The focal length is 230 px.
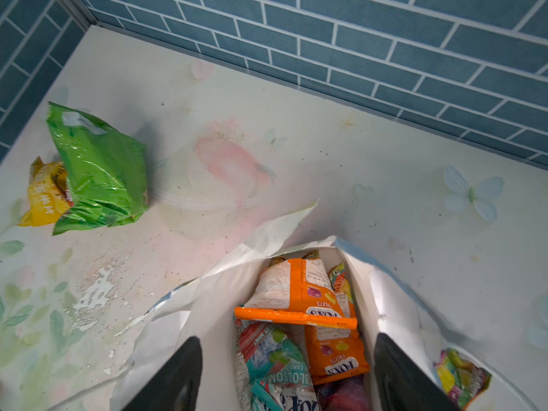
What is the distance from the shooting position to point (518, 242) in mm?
382

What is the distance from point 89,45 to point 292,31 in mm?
504

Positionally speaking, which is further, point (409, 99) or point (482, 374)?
point (409, 99)

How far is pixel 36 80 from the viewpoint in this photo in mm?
571

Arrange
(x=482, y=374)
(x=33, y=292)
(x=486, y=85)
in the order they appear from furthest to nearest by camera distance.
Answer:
(x=33, y=292) > (x=486, y=85) > (x=482, y=374)

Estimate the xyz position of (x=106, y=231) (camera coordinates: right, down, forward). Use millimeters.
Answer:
(-323, 48, 455)

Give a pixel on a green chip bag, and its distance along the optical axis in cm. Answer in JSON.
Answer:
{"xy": [102, 170], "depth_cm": 36.3}

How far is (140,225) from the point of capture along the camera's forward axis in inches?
17.79

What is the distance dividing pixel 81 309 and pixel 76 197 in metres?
0.196

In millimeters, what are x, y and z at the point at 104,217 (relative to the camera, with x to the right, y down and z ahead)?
(-268, 18, 375)

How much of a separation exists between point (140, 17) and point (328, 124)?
0.482 m

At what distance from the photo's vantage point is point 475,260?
15.02 inches

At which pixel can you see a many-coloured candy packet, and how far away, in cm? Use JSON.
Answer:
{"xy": [462, 377], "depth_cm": 29.5}

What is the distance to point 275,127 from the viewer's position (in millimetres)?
476

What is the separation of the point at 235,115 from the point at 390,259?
399 mm

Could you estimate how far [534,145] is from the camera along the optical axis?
1.298 ft

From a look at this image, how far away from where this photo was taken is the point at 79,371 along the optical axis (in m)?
0.396

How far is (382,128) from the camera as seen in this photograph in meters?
0.452

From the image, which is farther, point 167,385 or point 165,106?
point 165,106

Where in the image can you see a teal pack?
[276,360]
